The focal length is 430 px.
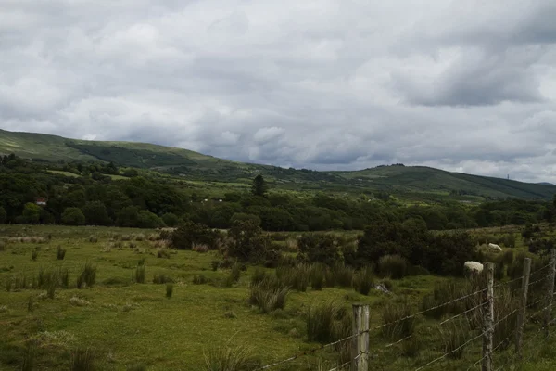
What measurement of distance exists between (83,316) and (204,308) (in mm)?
2984

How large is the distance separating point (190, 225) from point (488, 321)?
2319cm

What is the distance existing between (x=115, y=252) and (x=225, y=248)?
5.82 m

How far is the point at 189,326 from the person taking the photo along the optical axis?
32.2 feet

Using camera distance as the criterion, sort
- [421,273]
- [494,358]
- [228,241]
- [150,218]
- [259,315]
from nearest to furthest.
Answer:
[494,358]
[259,315]
[421,273]
[228,241]
[150,218]

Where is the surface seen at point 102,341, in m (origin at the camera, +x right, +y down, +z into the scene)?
(-3.45, 3.07, 8.48)

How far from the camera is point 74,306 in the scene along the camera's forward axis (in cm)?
1075

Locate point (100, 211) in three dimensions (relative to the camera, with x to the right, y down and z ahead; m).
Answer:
(-23.24, 3.34, 56.53)

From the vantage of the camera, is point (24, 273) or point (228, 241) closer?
point (24, 273)

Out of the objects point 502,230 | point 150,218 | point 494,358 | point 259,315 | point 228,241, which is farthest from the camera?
point 150,218

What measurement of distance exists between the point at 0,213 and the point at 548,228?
5694 centimetres

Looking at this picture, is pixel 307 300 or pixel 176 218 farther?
pixel 176 218

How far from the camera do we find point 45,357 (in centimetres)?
751

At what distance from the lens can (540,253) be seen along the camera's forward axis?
19.4 metres

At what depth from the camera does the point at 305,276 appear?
1480cm

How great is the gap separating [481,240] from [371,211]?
49.8 m

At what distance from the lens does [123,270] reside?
55.4ft

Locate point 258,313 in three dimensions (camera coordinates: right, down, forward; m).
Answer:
(-0.52, 3.35, 11.36)

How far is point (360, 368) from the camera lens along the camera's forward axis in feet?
13.1

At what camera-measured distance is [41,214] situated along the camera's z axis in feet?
185

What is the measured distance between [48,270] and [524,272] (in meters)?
14.1

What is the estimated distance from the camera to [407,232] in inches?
816
